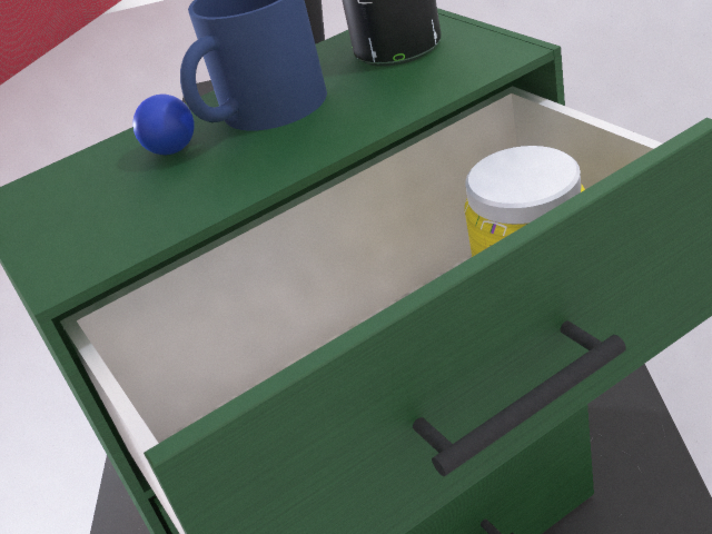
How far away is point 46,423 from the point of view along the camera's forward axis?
2.388 meters

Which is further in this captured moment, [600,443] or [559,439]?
[600,443]

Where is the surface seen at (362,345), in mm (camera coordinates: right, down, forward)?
(3, 37, 414)

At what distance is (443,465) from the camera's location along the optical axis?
1.411 ft

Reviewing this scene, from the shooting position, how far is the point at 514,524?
2.618ft

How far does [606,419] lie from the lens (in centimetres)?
93.5

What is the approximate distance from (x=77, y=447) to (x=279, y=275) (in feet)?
6.173

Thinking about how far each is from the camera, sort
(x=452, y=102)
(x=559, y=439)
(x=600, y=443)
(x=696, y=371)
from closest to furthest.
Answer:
(x=452, y=102)
(x=559, y=439)
(x=600, y=443)
(x=696, y=371)

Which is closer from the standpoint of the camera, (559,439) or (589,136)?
(589,136)

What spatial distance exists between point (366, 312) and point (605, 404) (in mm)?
417

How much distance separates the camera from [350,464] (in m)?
0.444

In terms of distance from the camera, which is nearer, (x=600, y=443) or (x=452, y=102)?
(x=452, y=102)

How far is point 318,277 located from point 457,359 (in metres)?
0.178

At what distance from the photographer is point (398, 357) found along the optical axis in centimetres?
43.1

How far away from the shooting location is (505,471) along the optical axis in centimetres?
75.4

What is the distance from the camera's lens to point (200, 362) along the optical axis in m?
0.585

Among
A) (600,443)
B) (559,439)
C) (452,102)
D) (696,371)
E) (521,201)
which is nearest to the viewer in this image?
(521,201)

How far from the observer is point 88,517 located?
208.5 cm

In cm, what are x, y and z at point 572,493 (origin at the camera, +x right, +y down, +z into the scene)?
(20.5, 21.4, 83.1)

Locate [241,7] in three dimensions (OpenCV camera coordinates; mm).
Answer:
(-80, -181, 614)

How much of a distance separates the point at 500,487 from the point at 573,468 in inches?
3.69

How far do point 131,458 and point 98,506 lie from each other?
0.444 metres

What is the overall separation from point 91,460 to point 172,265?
1.847m
